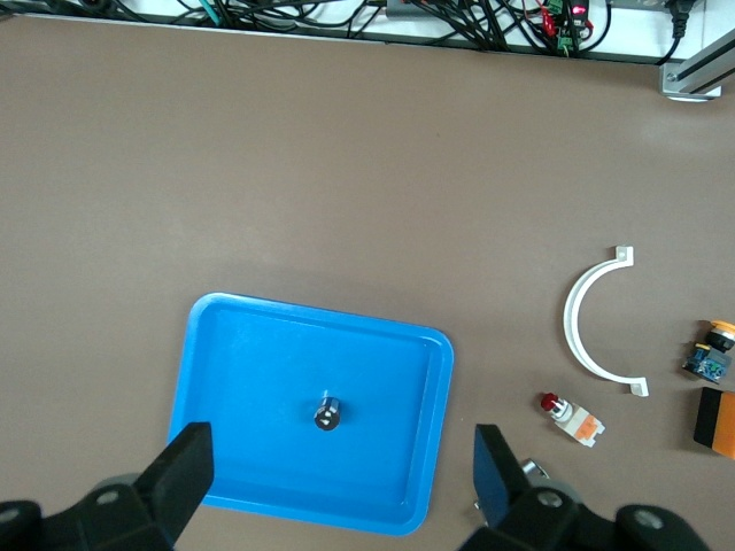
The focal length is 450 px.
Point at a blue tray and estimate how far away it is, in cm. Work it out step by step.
Position in the image: (264, 362)
Edge pixels: (177, 392), (438, 436)
Apparent span = √((438 - 177)² + (436 - 392)²) = 265 px
Physical span ≈ 33.0 cm
Distance from the camera = focal length × physical span / apparent span = 450 × 33.0 / 265 = 56.0 cm
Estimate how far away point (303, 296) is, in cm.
58.0
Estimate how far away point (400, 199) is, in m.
0.59
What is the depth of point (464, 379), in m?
0.59
